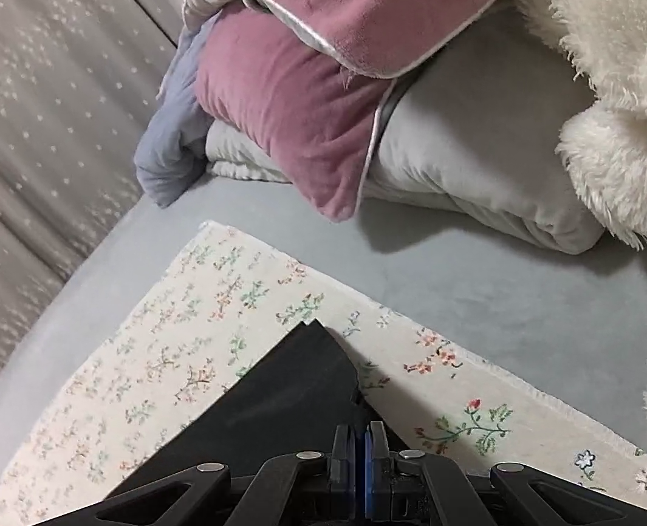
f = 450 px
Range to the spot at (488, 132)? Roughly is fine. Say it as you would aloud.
twenty-three centimetres
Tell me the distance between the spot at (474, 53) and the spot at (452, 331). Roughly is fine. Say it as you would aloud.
eighteen centimetres
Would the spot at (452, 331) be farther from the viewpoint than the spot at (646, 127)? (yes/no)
yes
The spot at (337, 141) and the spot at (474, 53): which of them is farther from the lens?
the spot at (337, 141)
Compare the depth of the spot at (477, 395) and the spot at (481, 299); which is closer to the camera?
the spot at (477, 395)
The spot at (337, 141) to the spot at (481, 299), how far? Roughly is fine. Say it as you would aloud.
fifteen centimetres
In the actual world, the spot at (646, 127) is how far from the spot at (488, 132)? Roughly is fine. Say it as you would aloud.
nine centimetres
